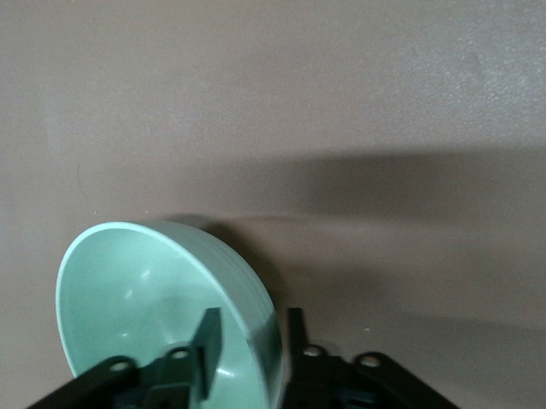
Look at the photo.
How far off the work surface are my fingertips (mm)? 23 millimeters
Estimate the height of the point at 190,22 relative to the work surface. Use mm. 0 millimeters
